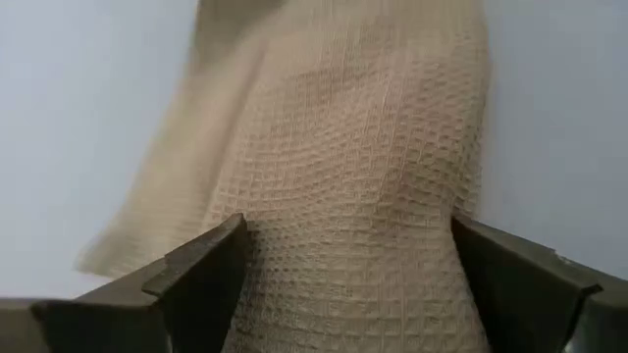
As shown by the wrist cam, the gripper reaches the cloth at (319,140) in aim by moving up.
In the pointing direction, the distance still to close between the jaws and the cloth at (319,140) is 23 millimeters.
